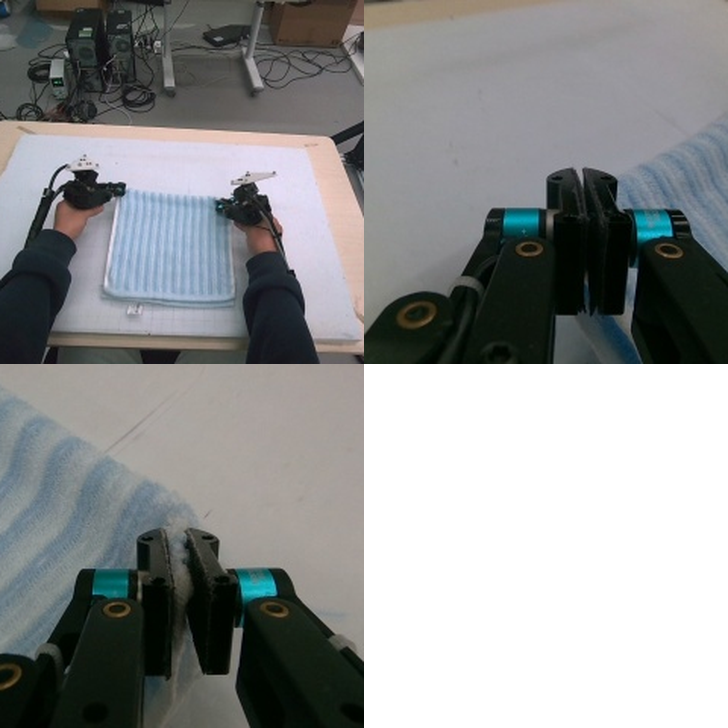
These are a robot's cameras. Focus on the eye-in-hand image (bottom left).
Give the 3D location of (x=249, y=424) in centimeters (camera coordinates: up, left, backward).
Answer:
(6.0, -3.3, -16.7)

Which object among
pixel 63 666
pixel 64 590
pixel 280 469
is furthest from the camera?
pixel 280 469

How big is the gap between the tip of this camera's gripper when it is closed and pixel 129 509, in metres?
0.026

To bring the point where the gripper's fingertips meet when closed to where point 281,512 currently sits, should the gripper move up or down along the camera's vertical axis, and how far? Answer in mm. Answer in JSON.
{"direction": "up", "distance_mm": 23}

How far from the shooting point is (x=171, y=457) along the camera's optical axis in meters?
0.155

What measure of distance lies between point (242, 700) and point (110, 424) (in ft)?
0.462

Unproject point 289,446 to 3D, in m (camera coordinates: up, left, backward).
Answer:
(0.046, -0.049, -0.161)

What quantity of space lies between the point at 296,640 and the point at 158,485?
0.088 m

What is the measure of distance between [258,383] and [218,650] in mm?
155

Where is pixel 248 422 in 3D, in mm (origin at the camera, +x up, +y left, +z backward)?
(61, -32, -168)

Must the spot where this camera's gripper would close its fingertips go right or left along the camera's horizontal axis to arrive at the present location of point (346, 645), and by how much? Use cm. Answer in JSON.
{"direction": "right", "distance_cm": 3.7}

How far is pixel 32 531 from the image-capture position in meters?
0.119

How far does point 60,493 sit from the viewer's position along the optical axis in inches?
5.02

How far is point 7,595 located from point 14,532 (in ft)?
0.092

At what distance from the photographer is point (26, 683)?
0.168 ft

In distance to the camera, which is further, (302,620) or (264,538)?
(264,538)

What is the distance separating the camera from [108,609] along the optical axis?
0.068 meters

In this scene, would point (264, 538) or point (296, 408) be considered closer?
point (264, 538)

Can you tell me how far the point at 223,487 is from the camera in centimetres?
14.7

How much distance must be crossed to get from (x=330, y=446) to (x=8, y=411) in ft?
0.513

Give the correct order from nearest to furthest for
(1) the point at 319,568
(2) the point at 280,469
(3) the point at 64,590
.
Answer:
1. (3) the point at 64,590
2. (1) the point at 319,568
3. (2) the point at 280,469

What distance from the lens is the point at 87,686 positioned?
0.050 metres

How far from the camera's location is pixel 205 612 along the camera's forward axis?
0.081 metres

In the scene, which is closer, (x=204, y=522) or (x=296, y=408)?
(x=204, y=522)

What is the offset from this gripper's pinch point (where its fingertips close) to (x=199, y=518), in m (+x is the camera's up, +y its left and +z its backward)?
(0.020, -0.012, -0.026)

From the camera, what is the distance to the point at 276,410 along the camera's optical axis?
17.2cm

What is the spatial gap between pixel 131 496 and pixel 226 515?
4.3 centimetres
